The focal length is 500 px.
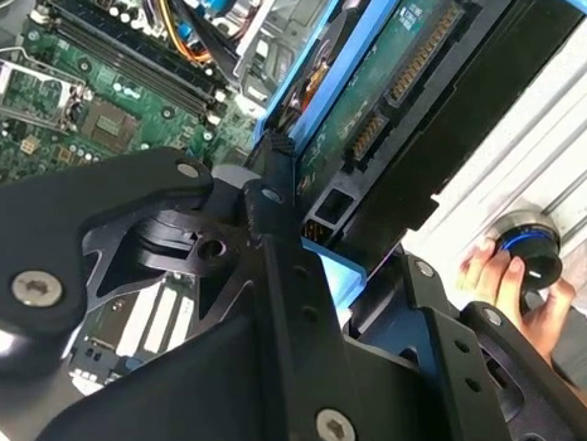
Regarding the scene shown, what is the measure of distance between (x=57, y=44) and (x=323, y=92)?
1.085 ft

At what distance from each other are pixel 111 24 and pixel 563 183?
1.378ft

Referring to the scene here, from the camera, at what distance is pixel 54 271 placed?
7.0cm

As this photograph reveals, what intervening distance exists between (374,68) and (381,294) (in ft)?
0.18

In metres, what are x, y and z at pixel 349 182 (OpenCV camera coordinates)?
(0.013, -0.009, 0.117)

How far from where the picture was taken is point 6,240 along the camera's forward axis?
7.0 centimetres

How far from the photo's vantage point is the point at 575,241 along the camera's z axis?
0.51 metres

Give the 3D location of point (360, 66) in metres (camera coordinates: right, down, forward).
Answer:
(0.017, -0.039, 0.127)

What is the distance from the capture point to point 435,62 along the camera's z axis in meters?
0.10

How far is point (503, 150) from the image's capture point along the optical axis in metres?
0.46

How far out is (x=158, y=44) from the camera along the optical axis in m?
0.38

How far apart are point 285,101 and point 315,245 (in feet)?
0.25

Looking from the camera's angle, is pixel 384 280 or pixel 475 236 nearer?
pixel 384 280

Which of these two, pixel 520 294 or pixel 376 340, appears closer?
pixel 376 340

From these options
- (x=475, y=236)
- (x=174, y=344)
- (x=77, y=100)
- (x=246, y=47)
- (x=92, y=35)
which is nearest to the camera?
(x=246, y=47)

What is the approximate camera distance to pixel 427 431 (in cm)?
8.0

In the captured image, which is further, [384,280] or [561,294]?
[561,294]

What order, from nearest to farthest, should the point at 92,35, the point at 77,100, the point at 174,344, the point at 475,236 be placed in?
the point at 92,35 < the point at 77,100 < the point at 174,344 < the point at 475,236

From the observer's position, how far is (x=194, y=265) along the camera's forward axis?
0.11 m

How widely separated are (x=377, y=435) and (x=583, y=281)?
0.79m

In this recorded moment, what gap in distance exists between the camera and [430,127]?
0.11 m

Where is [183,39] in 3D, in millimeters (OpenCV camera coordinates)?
(-78, -128, 351)

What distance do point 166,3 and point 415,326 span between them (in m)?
0.30
